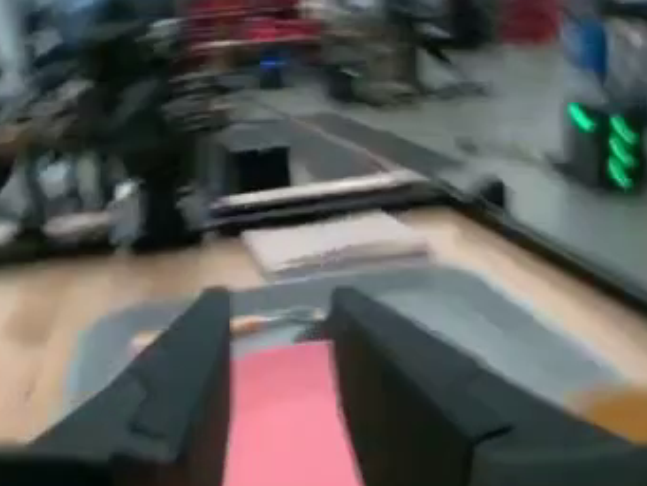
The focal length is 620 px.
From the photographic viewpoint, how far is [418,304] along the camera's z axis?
1.881ft

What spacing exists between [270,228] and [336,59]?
14.441 ft

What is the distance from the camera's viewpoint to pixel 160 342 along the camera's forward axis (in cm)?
8.0

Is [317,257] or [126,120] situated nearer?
[126,120]

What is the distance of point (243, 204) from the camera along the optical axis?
82.8 cm

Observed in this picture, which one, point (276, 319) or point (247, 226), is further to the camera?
point (247, 226)

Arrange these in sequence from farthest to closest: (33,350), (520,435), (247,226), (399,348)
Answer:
(247,226)
(33,350)
(399,348)
(520,435)

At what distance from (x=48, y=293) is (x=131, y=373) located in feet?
2.070

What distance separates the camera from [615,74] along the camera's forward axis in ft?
12.942

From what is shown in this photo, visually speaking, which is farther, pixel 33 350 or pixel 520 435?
pixel 33 350

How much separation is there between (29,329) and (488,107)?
16.126 ft

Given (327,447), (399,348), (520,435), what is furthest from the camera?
(327,447)

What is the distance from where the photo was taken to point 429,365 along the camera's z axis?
0.264 ft

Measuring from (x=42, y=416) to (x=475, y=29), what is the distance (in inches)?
199.60

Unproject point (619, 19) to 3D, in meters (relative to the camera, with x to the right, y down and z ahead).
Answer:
(1.715, -1.313, 3.853)

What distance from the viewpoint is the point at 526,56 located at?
500.2cm

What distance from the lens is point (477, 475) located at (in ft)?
0.208

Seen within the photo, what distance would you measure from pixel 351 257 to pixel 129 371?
58.9cm

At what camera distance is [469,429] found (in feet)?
0.215

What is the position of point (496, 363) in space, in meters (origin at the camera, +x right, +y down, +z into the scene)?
(0.122, 0.087, 0.474)

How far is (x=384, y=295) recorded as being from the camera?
0.593 meters

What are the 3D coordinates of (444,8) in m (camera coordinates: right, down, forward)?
(0.924, -1.820, 4.898)

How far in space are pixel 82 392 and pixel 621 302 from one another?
447mm
